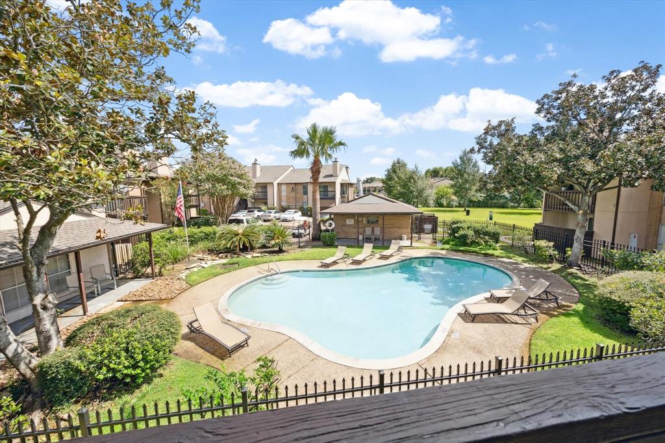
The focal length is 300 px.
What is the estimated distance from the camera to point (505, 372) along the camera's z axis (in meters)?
7.05

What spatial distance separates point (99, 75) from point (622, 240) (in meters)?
27.1

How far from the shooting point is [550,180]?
1562 cm

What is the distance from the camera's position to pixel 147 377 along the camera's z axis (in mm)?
7664

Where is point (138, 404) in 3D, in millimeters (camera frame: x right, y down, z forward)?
(-4452, 4199, 6816)

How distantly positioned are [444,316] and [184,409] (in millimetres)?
9607

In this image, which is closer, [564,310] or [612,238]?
[564,310]

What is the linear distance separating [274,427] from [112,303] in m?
15.2

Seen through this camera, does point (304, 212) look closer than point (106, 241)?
No

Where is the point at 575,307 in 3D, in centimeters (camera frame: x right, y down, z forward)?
(954, 338, 1167)

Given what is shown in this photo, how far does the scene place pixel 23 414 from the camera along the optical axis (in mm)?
6695

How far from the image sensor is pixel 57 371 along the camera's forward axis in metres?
6.67

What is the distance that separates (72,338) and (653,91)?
26971 millimetres

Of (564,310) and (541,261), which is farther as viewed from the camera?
(541,261)

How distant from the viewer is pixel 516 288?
13.7 meters

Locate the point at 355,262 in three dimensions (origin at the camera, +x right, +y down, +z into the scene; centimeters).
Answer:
(150, 268, 1928)

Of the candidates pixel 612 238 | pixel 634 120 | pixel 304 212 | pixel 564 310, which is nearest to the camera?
pixel 564 310

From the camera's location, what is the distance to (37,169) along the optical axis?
5.00m

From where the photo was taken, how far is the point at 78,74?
18.8ft

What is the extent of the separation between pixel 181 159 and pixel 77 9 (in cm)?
373

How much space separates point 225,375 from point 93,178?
193 inches

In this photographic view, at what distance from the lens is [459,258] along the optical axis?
63.7ft

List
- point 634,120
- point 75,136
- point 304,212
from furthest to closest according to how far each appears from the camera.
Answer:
point 304,212
point 634,120
point 75,136
